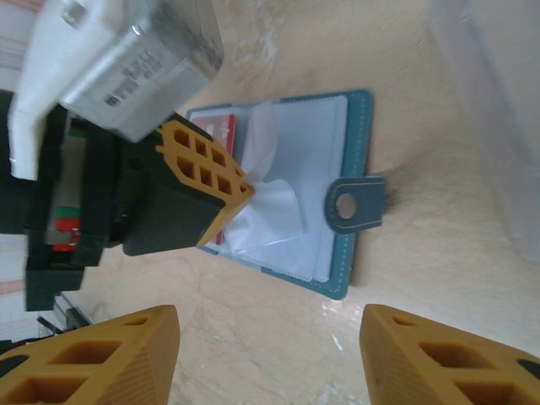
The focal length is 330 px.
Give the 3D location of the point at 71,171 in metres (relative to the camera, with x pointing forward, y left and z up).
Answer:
(0.112, 0.067, 0.010)

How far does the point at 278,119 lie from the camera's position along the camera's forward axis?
19.5 cm

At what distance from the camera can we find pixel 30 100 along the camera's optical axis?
87 millimetres

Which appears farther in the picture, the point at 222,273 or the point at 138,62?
the point at 222,273

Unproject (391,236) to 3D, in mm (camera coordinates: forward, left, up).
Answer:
(156, -58, -17)

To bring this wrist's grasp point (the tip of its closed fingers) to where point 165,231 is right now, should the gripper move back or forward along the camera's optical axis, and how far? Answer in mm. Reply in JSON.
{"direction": "forward", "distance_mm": 59}

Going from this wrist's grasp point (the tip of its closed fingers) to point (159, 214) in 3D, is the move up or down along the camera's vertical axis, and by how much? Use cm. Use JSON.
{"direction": "up", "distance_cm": 2.8}

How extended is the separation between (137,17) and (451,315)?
15.4cm

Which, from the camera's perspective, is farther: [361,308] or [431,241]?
[361,308]

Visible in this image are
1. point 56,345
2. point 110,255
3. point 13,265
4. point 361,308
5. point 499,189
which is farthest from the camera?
point 13,265

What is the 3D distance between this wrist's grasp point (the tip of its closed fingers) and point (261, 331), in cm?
13.7

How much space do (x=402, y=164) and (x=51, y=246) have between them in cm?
14.3

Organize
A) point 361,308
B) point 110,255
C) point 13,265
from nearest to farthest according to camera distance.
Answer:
point 361,308 < point 110,255 < point 13,265

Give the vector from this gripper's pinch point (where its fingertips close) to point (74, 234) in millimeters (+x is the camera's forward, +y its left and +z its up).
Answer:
(12, 63, 23)

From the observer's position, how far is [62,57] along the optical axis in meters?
0.08

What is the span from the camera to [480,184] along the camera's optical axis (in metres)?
0.13

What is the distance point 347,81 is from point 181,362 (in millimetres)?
265

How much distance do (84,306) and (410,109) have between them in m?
0.50

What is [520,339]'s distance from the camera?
12.3 cm

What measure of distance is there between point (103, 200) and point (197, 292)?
0.18 meters

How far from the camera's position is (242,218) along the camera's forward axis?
8.14 inches

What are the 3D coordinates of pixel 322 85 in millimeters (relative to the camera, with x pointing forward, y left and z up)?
(179, -30, 62)

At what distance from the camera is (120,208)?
5.45 inches

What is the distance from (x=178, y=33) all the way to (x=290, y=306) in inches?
6.46

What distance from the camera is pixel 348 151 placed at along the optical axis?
16.3cm

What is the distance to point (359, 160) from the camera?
0.525ft

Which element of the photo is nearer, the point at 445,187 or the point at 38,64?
the point at 38,64
